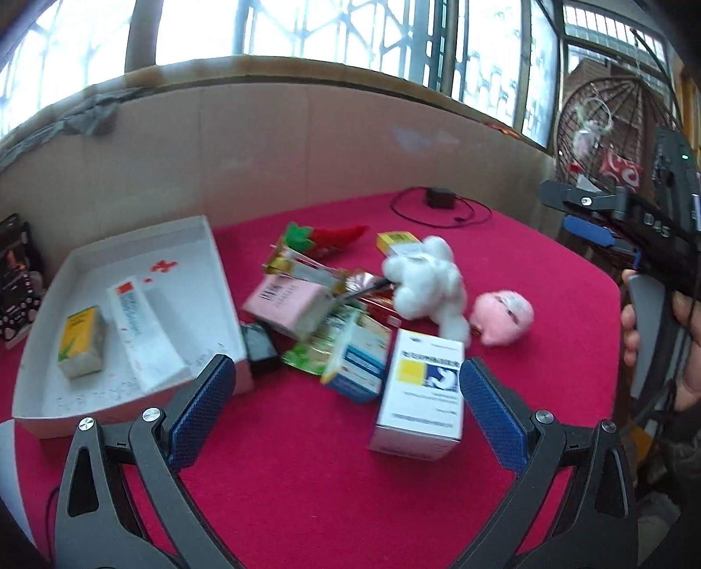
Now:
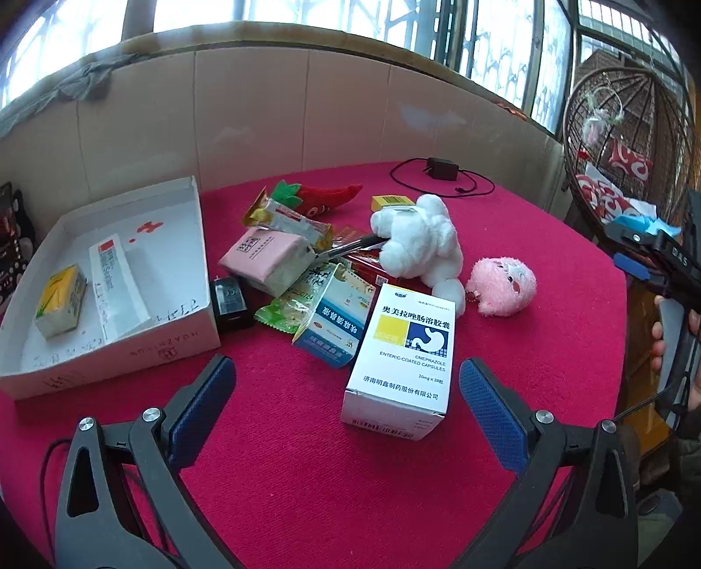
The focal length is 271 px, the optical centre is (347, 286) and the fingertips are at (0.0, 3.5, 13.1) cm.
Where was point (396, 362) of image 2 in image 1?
[416, 400]
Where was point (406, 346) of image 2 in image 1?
[424, 385]
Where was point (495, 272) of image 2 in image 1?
[496, 307]
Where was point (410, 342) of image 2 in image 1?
[426, 381]
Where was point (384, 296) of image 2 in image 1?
[402, 342]
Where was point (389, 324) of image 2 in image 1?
[408, 366]
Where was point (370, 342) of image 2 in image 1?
[395, 384]
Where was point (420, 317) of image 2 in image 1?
[434, 359]
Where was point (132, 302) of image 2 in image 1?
[164, 349]
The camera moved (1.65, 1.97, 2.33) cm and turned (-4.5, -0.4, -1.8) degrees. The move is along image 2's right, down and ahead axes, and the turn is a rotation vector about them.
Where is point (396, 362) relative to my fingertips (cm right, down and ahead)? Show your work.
Match in image 1: (416, 400)
Lens distortion: too large to triangulate
Depth ≈ 13.1 cm
Right of the camera ≈ 2.5 cm
Down from the camera ≈ 3.8 cm
Offset = (right, down, depth) - fingertips = (2.5, 3.8, 13.1) - (0.0, 3.5, 13.1) = (2.5, 0.3, 0.0) cm
Between the fingers? maybe
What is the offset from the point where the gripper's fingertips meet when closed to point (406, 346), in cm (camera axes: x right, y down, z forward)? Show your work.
Match in image 1: (424, 385)
Lens distortion: too large to triangulate
Depth ≈ 13.9 cm
Right of the camera ≈ 3.2 cm
Down from the camera ≈ 3.2 cm
Offset = (right, down, depth) - fingertips = (3.2, 3.2, 13.9) - (0.0, 3.5, 13.1) = (3.2, -0.3, 0.8) cm
Between the fingers? maybe
